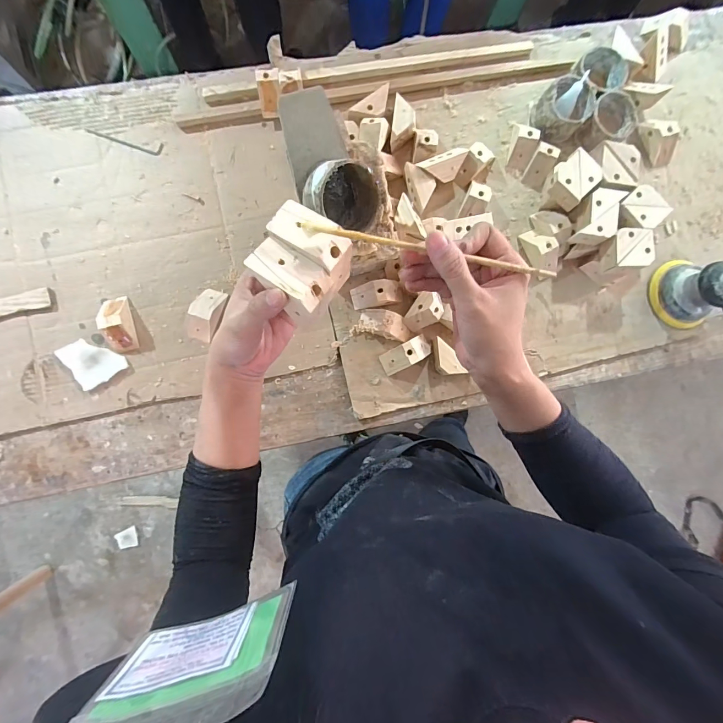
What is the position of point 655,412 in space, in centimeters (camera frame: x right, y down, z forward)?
(124.4, 21.5, 152.5)

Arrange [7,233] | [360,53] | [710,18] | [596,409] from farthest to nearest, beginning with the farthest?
[596,409], [710,18], [360,53], [7,233]

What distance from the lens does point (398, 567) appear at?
0.224m

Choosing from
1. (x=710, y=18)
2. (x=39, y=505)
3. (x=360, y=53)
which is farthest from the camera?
(x=39, y=505)

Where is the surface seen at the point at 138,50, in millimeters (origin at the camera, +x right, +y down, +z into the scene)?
(-778, -1088, 1260)

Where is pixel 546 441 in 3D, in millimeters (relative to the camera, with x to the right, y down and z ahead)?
(165, 71, 320)

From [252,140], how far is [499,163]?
1.408 ft

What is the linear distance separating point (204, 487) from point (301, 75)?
2.141 feet

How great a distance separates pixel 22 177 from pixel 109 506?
3.864ft

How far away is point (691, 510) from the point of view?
5.052 feet

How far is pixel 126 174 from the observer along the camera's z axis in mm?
592

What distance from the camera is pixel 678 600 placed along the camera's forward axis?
0.196 metres

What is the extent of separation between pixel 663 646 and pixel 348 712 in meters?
0.158

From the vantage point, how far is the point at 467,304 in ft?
0.883

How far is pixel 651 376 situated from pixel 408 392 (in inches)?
56.22

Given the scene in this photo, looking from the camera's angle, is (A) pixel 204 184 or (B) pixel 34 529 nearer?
(A) pixel 204 184

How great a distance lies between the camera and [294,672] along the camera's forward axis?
0.170m

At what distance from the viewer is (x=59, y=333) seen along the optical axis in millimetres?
567

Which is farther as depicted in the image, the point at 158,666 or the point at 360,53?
the point at 360,53

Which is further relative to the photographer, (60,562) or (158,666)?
(60,562)

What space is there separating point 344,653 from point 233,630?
70mm

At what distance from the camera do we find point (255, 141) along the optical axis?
60.8 centimetres

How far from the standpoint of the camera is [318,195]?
38.7cm
